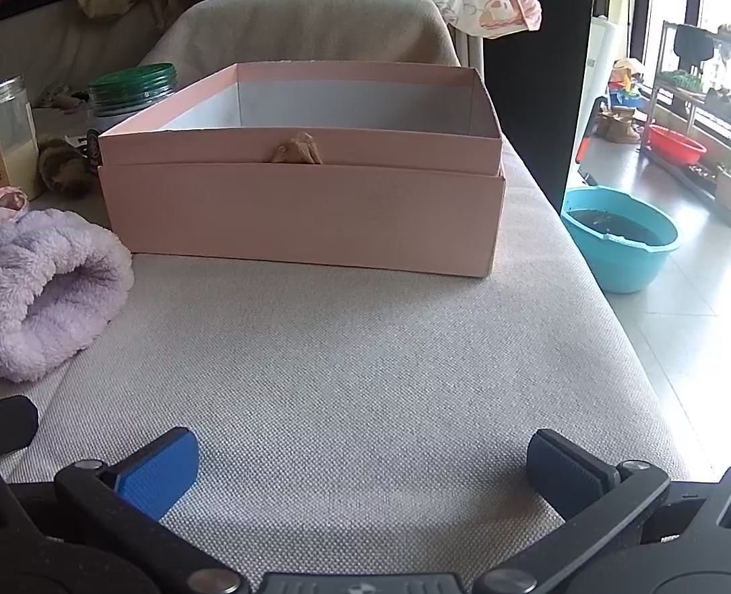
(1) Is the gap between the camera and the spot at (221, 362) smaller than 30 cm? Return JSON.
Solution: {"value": true}
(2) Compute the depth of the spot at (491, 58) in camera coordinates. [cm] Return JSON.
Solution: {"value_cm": 89.1}
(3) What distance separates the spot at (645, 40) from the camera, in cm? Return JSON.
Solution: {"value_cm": 277.5}
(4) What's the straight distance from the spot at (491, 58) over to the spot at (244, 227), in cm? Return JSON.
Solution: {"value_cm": 84.2}
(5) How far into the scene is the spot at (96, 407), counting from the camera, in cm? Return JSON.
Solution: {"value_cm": 16.6}
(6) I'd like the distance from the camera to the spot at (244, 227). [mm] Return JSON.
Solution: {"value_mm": 239}
